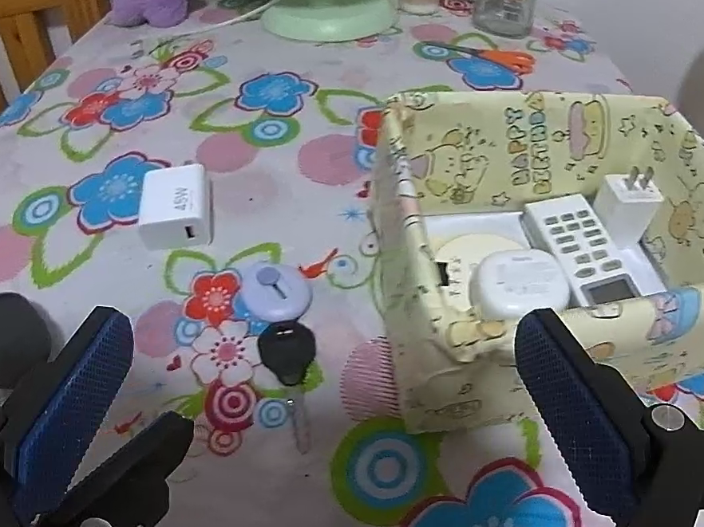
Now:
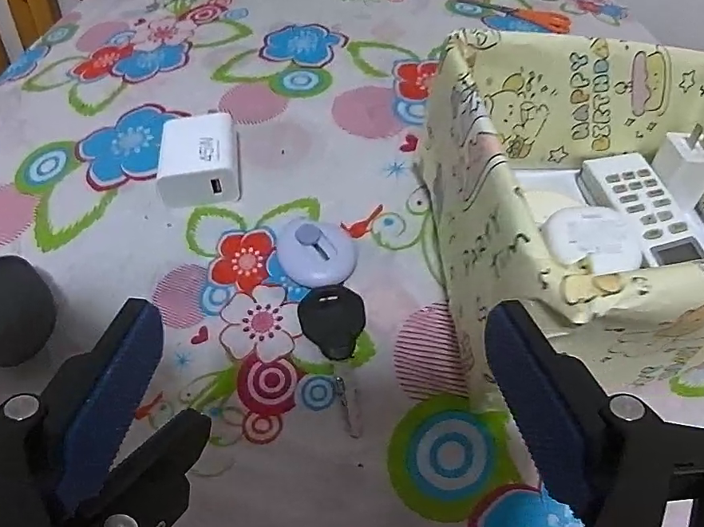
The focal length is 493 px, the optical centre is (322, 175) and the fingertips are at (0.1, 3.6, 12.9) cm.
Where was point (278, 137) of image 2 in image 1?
[248, 185]
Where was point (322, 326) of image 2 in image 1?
[278, 356]
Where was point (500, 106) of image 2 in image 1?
[441, 159]
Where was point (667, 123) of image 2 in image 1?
[608, 166]
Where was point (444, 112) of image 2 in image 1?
[384, 168]
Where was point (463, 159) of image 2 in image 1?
[392, 215]
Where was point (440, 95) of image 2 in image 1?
[382, 153]
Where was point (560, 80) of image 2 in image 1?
[497, 133]
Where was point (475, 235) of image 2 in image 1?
[397, 283]
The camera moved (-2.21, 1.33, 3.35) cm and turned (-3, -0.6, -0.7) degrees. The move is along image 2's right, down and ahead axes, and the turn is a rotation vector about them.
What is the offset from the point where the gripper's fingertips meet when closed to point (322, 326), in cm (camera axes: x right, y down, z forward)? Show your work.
Match in image 1: (278, 356)
Lens distortion: too large to triangulate
Depth ≈ 21.7 cm
Right of the camera ≈ 0.0 cm
Down from the camera ≈ 6.9 cm
Offset = (right, down, depth) - fingertips = (0.0, 6.9, 21.7) - (0.1, 3.6, 12.9) = (-0.1, 3.3, 8.8) cm
If I closed now, would that point be between the fingertips? no
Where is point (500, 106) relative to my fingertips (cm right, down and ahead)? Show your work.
Match in image 1: (441, 159)
Lens distortion: too large to triangulate
Depth ≈ 24.9 cm
Right of the camera ≈ 9.5 cm
Down from the camera ≈ -3.7 cm
Offset = (right, down, depth) - fingertips = (9.5, -3.7, 24.9) - (0.1, 3.6, 12.9) = (9.4, -7.3, 12.0) cm
If I closed now, would that point be between the fingertips? no
